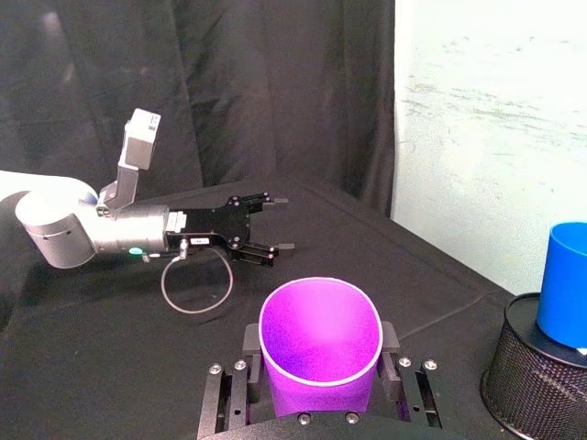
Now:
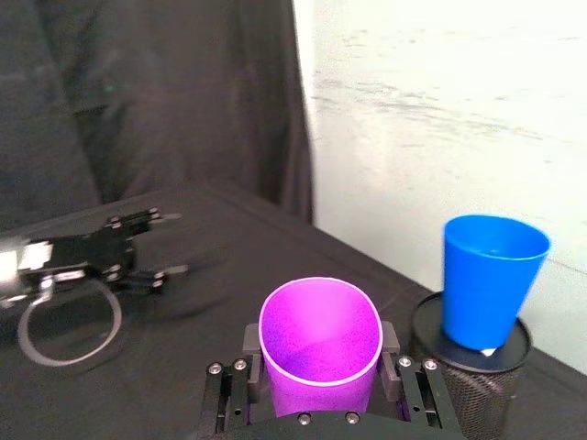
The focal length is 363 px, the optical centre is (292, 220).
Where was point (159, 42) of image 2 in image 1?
[268, 44]
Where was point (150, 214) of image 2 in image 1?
[264, 196]
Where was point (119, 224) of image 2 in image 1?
[238, 202]
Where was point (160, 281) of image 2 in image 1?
[272, 255]
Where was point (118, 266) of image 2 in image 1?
[238, 238]
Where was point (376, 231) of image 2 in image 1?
[455, 237]
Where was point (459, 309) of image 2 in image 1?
[557, 306]
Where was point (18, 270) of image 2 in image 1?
[165, 232]
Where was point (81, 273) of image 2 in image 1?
[208, 240]
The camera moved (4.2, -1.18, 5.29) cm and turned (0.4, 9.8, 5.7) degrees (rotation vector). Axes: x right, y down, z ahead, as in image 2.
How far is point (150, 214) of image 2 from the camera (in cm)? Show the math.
Match in image 1: (264, 196)
Lens distortion: small
Without the rotation = (264, 196) rotated by (-0.4, -9.8, -5.7) degrees = (198, 204)
Disparity in x = 198 - 150 = 48 px
Pixels from centre = 198 - 292 = -94 px
Depth = (focal length * move right - pixels from centre * move ahead) / disparity = (363 * 4.2 - (-94) * 5.29) / 48 = (1524.6 - (-497.26)) / 48 = 2021.86 / 48 = 42.1 cm
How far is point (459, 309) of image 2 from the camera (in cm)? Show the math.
Match in image 1: (557, 306)
Lens distortion: small
Without the rotation = (557, 306) rotated by (-0.4, -9.8, -5.7) degrees = (478, 279)
Disparity in y = 279 - 309 = -30 px
Pixels from centre = 279 - 220 = 59 px
Depth = (focal length * move down - pixels from centre * move ahead) / disparity = (363 * (-1.18) - 59 * 5.29) / (-30) = (-428.34 - 312.11) / (-30) = -740.45 / (-30) = 24.7 cm
